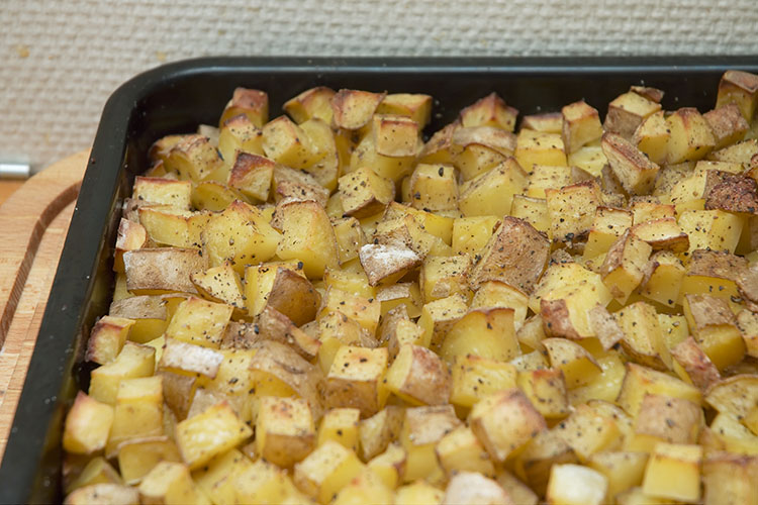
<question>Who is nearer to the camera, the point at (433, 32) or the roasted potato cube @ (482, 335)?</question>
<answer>The roasted potato cube @ (482, 335)</answer>
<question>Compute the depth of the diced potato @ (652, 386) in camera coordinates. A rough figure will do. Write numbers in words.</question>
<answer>Forty-four centimetres</answer>
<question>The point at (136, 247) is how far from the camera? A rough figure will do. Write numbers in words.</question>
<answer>Fifty-one centimetres</answer>
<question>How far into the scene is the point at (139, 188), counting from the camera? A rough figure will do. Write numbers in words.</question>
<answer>Fifty-four centimetres</answer>
